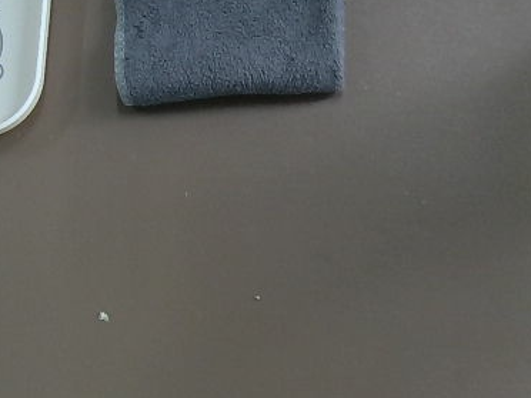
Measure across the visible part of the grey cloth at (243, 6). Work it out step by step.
True size ≈ 12.3 cm
Opposite edges: (117, 8), (341, 5)
Size in the image = √((341 − 117)² + (8 − 5)²) = 224 px
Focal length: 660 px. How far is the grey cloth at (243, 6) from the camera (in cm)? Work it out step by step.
Depth = focal length × true size ÷ size in the image = 660 × 12.3 ÷ 224 = 36.2 cm
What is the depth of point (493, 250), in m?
0.329
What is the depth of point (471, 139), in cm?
33.8
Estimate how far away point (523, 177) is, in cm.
33.2
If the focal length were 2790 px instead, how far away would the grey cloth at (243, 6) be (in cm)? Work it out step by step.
Depth = focal length × true size ÷ size in the image = 2790 × 12.3 ÷ 224 = 153.2 cm
